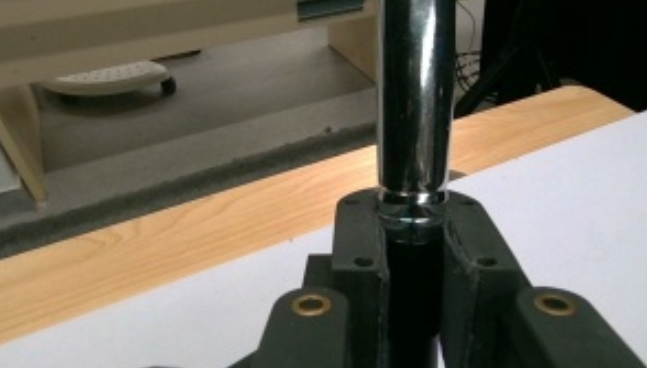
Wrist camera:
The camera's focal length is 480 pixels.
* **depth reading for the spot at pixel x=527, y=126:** 45.7 cm.
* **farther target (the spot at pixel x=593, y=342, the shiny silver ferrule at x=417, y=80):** The shiny silver ferrule at x=417, y=80.
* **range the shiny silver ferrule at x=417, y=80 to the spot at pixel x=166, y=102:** 177.0 cm.
